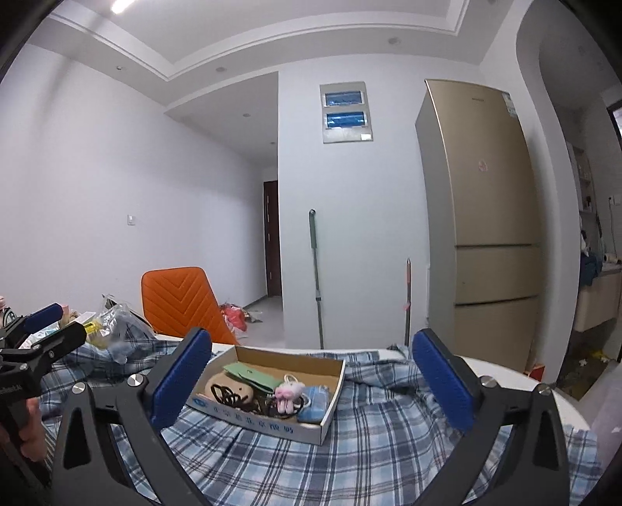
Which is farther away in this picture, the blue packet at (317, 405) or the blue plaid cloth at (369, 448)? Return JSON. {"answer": "blue packet"}
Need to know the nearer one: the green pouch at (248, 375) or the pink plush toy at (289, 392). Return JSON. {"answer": "pink plush toy"}
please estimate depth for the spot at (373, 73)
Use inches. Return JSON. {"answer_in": 52.0}
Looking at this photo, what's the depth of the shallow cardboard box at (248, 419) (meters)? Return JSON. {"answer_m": 0.262}
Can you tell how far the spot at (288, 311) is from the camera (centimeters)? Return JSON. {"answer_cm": 156.5}
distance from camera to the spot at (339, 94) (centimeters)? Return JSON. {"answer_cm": 138.6}
